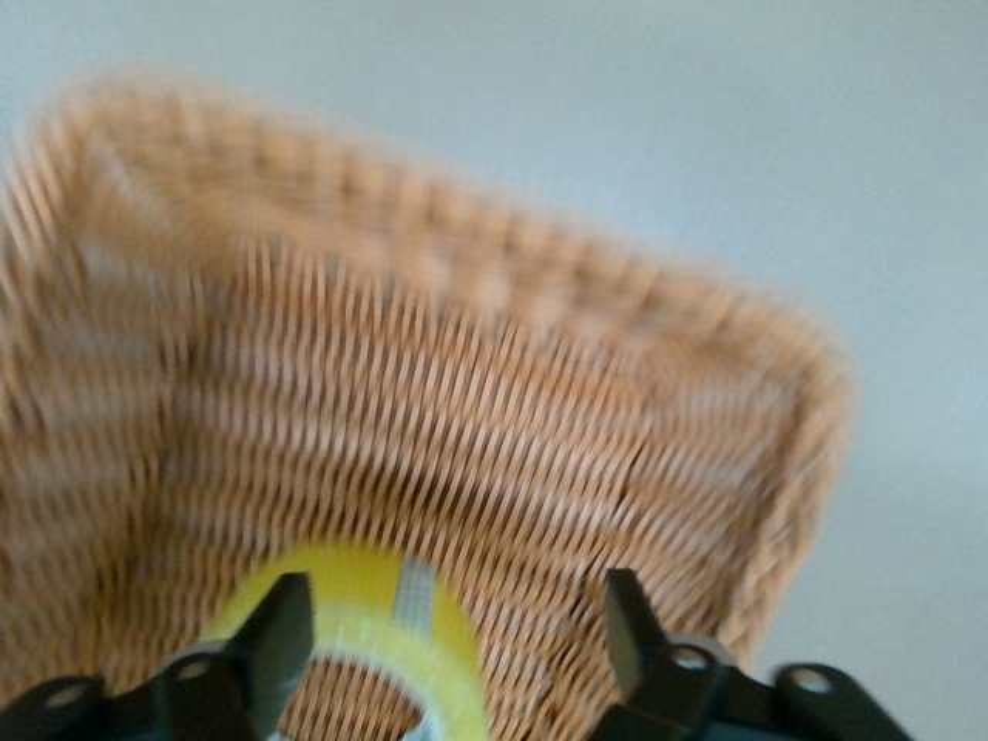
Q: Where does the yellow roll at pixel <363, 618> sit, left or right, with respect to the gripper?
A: Left, as far as I can tell.
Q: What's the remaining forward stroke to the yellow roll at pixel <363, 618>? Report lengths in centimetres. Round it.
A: 2 cm or so.
